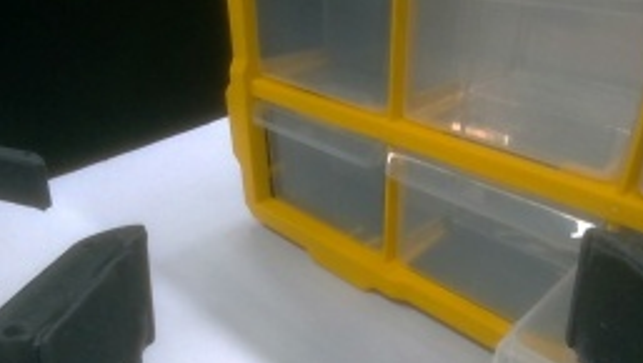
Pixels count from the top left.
Operator: Estimate how far from the lens pixel [429, 361] is.
Robot: 302 mm.
Operator: Check which of pixel [396, 53] and pixel [11, 141] is farther from the camera.
Robot: Pixel [11, 141].
Operator: What depth would a depth sensor at the camera report for pixel [616, 31]?
Robot: 214 mm.
